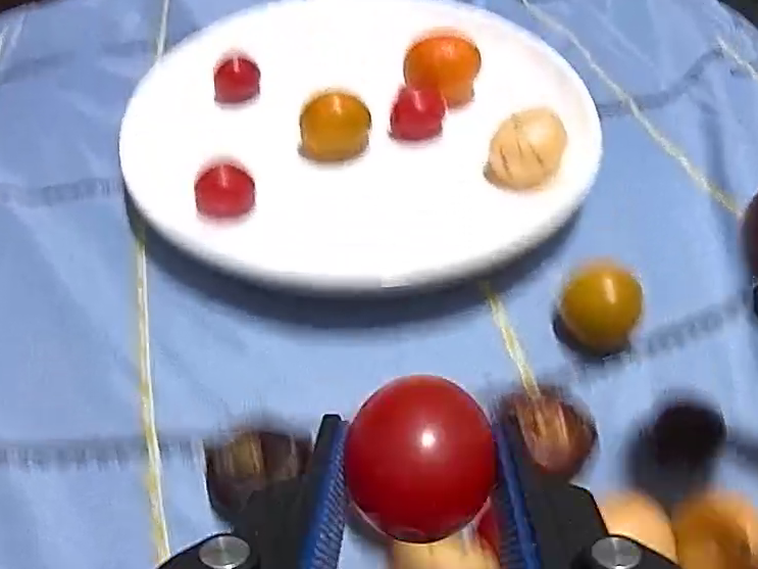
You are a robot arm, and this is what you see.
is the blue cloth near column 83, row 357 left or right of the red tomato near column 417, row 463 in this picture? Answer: left
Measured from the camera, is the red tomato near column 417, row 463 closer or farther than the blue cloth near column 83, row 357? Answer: closer
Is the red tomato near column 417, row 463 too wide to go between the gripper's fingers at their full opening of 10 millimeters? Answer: yes
